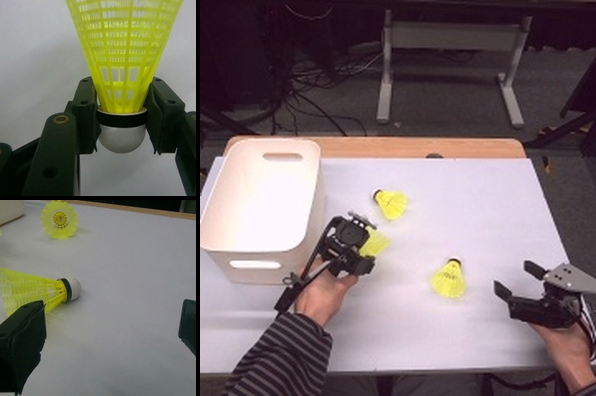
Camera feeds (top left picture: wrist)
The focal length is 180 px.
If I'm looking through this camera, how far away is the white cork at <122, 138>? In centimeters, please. 7.8 centimeters
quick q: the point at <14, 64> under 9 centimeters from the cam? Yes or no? No
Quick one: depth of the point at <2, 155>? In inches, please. 2.1 inches
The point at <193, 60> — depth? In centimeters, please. 15.7 centimeters
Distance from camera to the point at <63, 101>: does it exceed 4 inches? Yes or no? Yes
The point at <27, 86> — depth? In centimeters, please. 15.9 centimeters
